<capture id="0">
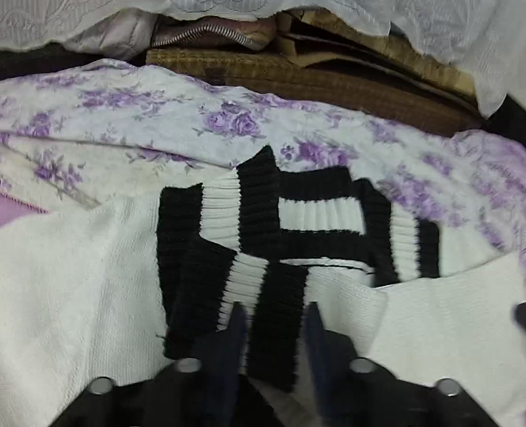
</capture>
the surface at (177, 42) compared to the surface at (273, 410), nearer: the surface at (273, 410)
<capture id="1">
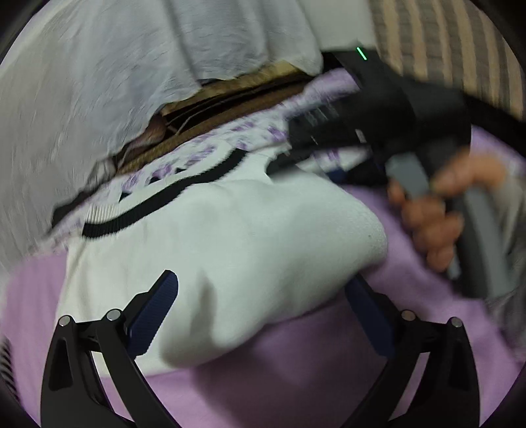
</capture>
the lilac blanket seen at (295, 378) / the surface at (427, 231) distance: 127mm
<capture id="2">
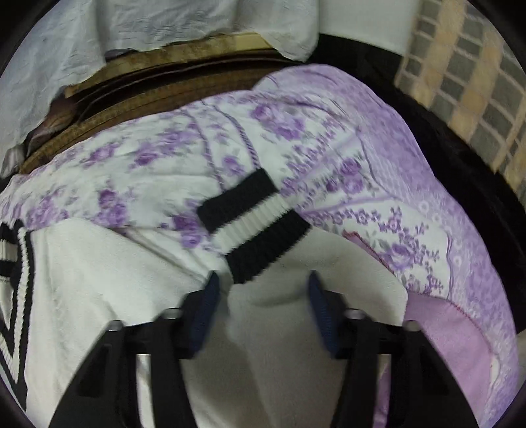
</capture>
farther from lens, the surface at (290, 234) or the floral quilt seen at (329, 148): the floral quilt seen at (329, 148)
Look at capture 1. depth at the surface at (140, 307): 73mm
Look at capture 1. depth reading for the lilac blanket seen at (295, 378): 92mm
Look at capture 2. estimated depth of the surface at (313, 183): 166mm
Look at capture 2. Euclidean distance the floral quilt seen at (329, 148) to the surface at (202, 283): 155mm
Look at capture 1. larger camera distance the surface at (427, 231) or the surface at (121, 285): the surface at (121, 285)
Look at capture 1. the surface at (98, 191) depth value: 401mm
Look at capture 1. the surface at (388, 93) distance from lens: 83mm
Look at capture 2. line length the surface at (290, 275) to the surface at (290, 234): 30mm
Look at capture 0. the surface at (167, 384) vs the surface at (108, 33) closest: the surface at (167, 384)
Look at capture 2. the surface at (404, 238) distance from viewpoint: 154mm
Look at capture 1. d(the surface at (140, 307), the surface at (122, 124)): 491mm
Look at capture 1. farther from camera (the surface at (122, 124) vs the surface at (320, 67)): the surface at (320, 67)
